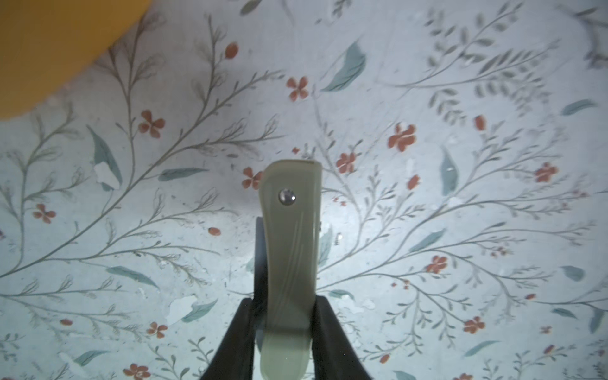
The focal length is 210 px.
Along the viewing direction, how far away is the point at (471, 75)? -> The camera is 4.7 in from the point at (471, 75).
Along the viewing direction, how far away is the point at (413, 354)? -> The camera is 7.1 in from the point at (413, 354).
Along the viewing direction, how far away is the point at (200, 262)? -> The camera is 5.6 in from the point at (200, 262).
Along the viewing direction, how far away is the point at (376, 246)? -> The camera is 5.8 in from the point at (376, 246).
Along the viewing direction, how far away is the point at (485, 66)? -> The camera is 4.7 in from the point at (485, 66).
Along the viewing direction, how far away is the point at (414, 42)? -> The camera is 4.5 in from the point at (414, 42).
